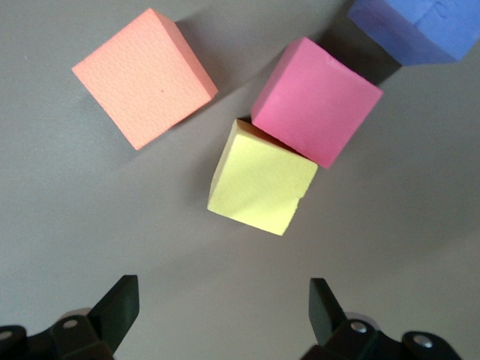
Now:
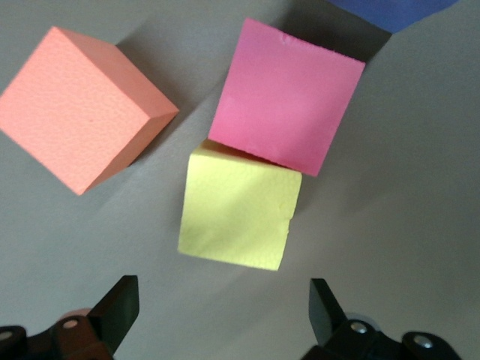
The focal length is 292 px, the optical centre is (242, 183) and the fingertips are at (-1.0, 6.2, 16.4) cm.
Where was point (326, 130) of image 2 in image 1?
[343, 136]
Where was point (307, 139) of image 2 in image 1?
[328, 139]
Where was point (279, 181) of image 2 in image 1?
[300, 167]
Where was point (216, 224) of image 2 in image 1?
[243, 192]
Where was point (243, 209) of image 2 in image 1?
[267, 184]
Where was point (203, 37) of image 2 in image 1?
[252, 32]
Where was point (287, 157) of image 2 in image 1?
[310, 150]
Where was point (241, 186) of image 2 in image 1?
[270, 166]
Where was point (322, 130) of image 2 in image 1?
[340, 135]
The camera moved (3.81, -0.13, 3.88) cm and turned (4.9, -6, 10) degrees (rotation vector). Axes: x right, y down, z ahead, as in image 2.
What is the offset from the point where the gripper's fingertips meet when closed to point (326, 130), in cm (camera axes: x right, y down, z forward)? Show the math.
In image 1: (343, 136)
Lens distortion: small
With the camera's turn undone = (343, 136) rotated by (-4.9, 6, -10) degrees = (369, 140)
Disparity in x = 369 - 326 = 43 px
Pixels from centre = 369 - 242 = 127 px
Depth = (focal length × move right - pixels from centre × move ahead) / disparity = (292 × 3.81 - 127 × 3.88) / 43 = (1112.52 - 492.76) / 43 = 619.76 / 43 = 14.4 cm
Right of the camera = (x - centre x) × depth / focal length = (326 - 242) × 14.4 / 292 = 4.1 cm
Down from the camera = (y - centre y) × depth / focal length = (130 - 183) × 14.4 / 292 = -2.6 cm
From the fingertips = (right, down, depth) - fingertips = (4.1, -2.6, 14.4) - (-1.0, 6.2, 16.4) = (5.1, -8.8, -2.0) cm
Is that point where the fingertips would close? no
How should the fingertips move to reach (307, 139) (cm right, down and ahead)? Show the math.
In image 1: (328, 139)
Lens distortion: small
With the camera's turn undone = (328, 139) rotated by (-4.9, 6, -10) degrees = (354, 146)
Disparity in x = 354 - 307 = 47 px
Pixels from centre = 354 - 242 = 112 px
Depth = (focal length × move right - pixels from centre × move ahead) / disparity = (292 × 3.81 - 112 × 3.88) / 47 = (1112.52 - 434.56) / 47 = 677.96 / 47 = 14.4 cm
Right of the camera = (x - centre x) × depth / focal length = (307 - 242) × 14.4 / 292 = 3.2 cm
Down from the camera = (y - centre y) × depth / focal length = (139 - 183) × 14.4 / 292 = -2.2 cm
From the fingertips = (right, down, depth) - fingertips = (3.2, -2.2, 14.4) - (-1.0, 6.2, 16.4) = (4.2, -8.4, -2.0) cm
Is that point where the fingertips would close? no
